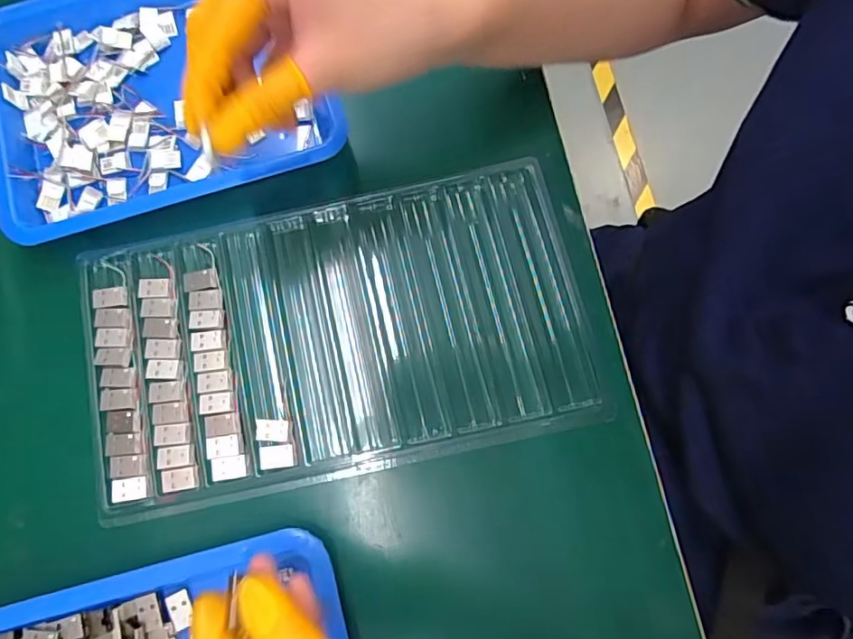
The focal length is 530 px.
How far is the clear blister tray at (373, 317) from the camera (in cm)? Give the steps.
Edges: (95, 402), (581, 293)
Physical size ≈ 29.3 cm
Size in the image = √((581 - 95)² + (402 - 293)²) = 498 px
Distance = focal length · physical size / size in the image = 530 · 29.3 / 498 = 31.2 cm
